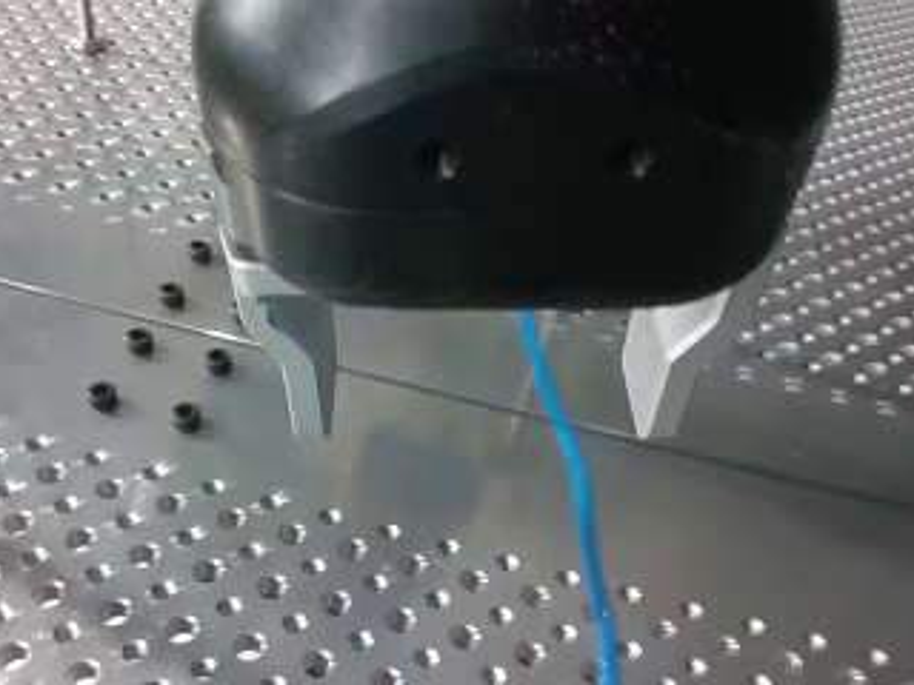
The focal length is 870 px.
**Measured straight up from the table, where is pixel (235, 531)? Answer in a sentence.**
It's 0.0 inches up.

